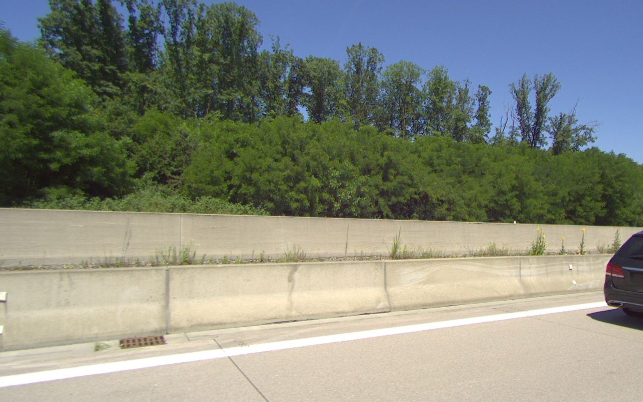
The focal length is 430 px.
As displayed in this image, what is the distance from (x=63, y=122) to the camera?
29139mm

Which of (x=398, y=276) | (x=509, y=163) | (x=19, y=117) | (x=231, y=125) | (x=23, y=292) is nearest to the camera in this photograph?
(x=23, y=292)

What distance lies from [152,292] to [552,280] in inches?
204

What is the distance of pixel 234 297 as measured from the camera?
6307 millimetres

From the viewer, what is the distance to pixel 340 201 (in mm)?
32808

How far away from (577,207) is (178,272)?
5000 centimetres

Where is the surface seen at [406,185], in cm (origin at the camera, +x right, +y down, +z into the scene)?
(713, -127, 3560)

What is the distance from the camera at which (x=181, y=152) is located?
37.0 m

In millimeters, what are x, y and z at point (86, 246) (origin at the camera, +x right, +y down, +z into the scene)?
(-3914, 735, 7615)

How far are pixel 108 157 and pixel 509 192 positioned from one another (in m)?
34.6

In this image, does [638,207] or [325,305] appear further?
[638,207]

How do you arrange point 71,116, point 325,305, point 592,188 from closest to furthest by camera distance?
1. point 325,305
2. point 71,116
3. point 592,188

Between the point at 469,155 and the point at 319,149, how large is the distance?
20821 mm

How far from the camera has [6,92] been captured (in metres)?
26.6

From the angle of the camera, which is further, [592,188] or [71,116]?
[592,188]

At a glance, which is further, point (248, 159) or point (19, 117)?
point (248, 159)

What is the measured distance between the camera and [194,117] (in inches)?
1879

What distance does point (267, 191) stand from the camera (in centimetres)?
3348

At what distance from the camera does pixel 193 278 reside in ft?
20.1

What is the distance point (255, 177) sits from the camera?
32.0 metres

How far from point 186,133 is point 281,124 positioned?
9402 mm

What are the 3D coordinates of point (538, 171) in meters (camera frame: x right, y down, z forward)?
(22.98, -3.03, 43.97)

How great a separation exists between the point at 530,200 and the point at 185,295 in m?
41.1
